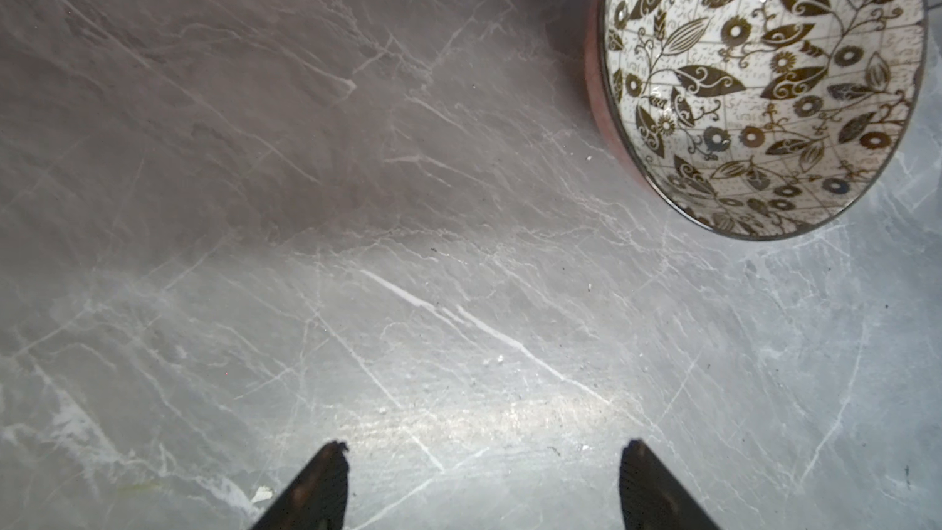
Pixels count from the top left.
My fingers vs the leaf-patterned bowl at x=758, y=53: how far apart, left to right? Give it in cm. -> 11.3 centimetres to the right
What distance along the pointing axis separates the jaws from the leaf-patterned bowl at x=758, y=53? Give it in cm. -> 12.5 centimetres
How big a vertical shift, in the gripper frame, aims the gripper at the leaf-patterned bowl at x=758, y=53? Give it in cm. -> 6.9 centimetres up
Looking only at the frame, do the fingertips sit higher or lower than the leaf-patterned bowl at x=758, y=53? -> lower
